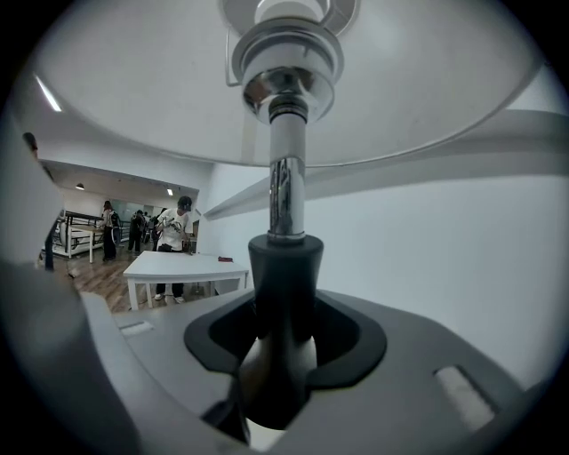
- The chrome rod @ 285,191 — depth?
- The camera is separated from the chrome rod @ 285,191 by 7.1 cm.
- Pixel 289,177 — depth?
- In this image, the depth of pixel 289,177 is roughly 7.0 cm.
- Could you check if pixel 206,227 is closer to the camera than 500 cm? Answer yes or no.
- Yes.
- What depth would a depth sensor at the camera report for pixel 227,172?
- Measured from the camera, pixel 227,172 is 171.5 cm away.
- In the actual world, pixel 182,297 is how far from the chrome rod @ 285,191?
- The 3D distance between pixel 182,297 and the chrome rod @ 285,191 comes to 238.2 cm.
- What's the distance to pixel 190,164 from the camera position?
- Pixel 190,164 appears at a camera distance of 274.7 cm.
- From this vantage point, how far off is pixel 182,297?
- The range from the camera to pixel 182,297 is 152.5 cm.
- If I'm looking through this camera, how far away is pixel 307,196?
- Looking through the camera, pixel 307,196 is about 77.0 cm away.
